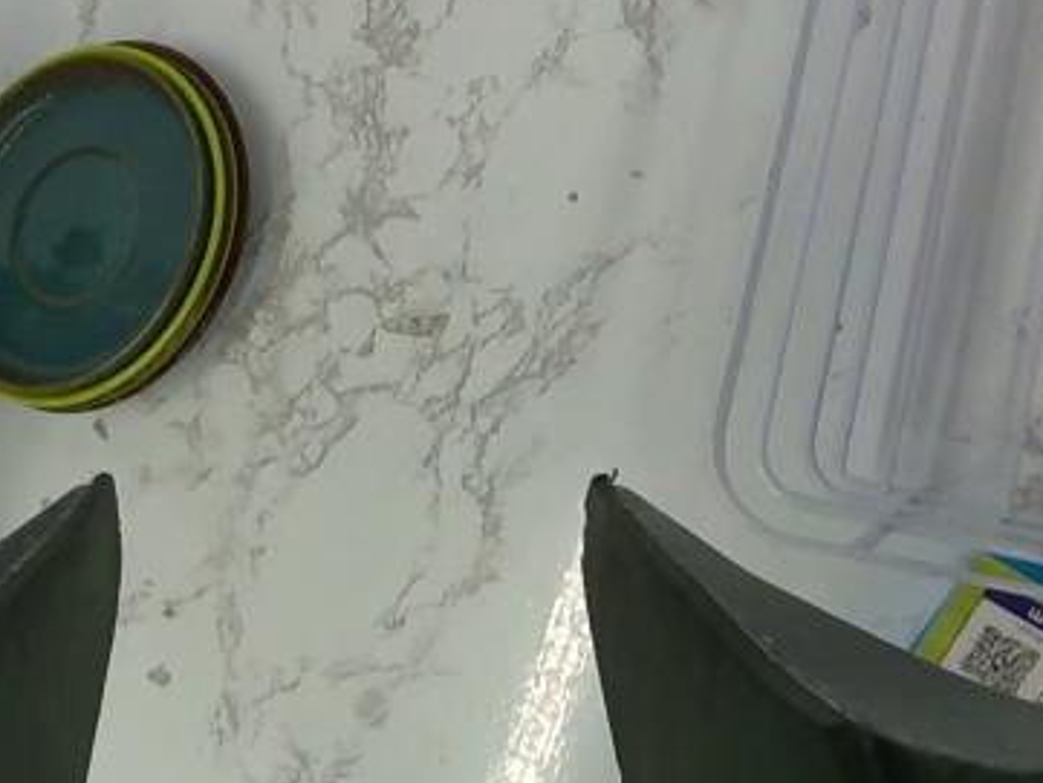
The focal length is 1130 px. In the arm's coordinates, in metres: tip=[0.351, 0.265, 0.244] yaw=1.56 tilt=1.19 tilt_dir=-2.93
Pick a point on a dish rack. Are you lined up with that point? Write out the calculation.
Dish rack: at (1015, 330)
Spot straight below the gripper: (716, 593)
Error right in the picture ≈ 0.089 m
Error up in the picture ≈ 0.070 m
Picture right, in the arm's axes = (cos(yaw), sin(yaw)) = (cos(1.56), sin(1.56)) = (0.011, 1.000)
Picture up, in the arm's axes = (-sin(yaw), cos(yaw)) = (-1.000, 0.011)
Move = error right * picture right + error up * picture up = 0.089 * (0.011, 1.000) + 0.070 * (-1.000, 0.011) = (-0.069, 0.090) m
Goal = tip + move = (0.351, 0.265) + (-0.069, 0.090) = (0.282, 0.355) m
Distance to move = sqrt((-0.069)^2 + 0.090^2) = 0.113 m
Lined up (within 0.02 m)? 0.113 >= 0.02, so no
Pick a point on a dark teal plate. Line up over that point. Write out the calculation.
Dark teal plate: at (70, 221)
Spot straight below the gripper: (716, 593)
Error right in the picture ≈ -0.242 m
Error up in the picture ≈ 0.156 m
Picture right, in the arm's axes = (cos(yaw), sin(yaw)) = (cos(1.56), sin(1.56)) = (0.011, 1.000)
Picture up, in the arm's axes = (-sin(yaw), cos(yaw)) = (-1.000, 0.011)
Move = error right * picture right + error up * picture up = -0.242 * (0.011, 1.000) + 0.156 * (-1.000, 0.011) = (-0.159, -0.240) m
Goal = tip + move = (0.351, 0.265) + (-0.159, -0.240) = (0.192, 0.025) m
Distance to move = sqrt((-0.159)^2 + (-0.240)^2) = 0.288 m
Lined up to begin with (within 0.02 m)? 0.288 >= 0.02, so no
